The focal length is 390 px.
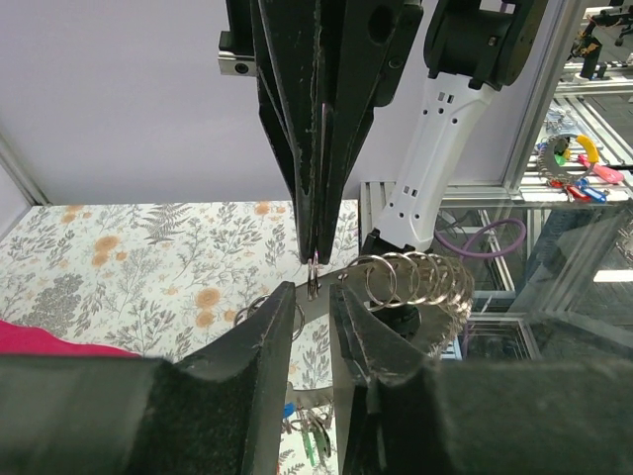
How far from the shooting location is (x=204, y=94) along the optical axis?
2.240ft

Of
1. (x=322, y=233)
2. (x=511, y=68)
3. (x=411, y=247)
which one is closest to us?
(x=322, y=233)

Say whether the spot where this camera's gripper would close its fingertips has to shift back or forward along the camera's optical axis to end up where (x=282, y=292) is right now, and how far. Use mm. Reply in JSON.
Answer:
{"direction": "back", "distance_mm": 21}

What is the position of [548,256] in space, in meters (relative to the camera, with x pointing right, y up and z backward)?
(0.428, -0.026, -0.710)

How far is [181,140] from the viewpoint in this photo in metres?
0.750

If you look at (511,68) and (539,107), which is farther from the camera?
(539,107)

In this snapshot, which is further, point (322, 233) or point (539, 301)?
point (539, 301)

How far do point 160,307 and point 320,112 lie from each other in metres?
0.568

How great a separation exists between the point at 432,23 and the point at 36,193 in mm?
883

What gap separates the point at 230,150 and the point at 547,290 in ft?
2.096

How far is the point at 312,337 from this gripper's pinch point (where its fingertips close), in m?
0.420

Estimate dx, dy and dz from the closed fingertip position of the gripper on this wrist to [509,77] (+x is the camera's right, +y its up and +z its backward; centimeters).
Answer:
(19.5, 18.4, -23.2)

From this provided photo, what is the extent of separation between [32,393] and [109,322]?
65.1 cm

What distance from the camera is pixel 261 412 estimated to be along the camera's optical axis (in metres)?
0.074

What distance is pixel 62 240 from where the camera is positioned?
0.740 metres

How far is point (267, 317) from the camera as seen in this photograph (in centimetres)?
10.4

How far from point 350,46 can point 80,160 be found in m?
0.861

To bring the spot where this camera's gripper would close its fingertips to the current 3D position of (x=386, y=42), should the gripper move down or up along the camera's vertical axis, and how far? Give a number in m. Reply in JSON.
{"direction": "up", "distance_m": 0.078}

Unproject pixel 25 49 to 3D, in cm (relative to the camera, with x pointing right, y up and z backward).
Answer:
(-49.8, 32.7, -64.5)

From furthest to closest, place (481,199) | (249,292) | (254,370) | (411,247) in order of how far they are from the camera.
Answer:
(481,199)
(249,292)
(411,247)
(254,370)

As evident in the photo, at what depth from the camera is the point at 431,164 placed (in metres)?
0.419

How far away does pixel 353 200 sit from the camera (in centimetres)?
76.6

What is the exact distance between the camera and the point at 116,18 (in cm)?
60.3

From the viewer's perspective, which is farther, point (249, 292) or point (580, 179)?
point (580, 179)

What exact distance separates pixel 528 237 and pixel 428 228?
1.238 ft

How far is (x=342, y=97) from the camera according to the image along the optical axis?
0.388ft

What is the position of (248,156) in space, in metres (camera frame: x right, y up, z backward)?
(-0.140, 0.172, -0.769)
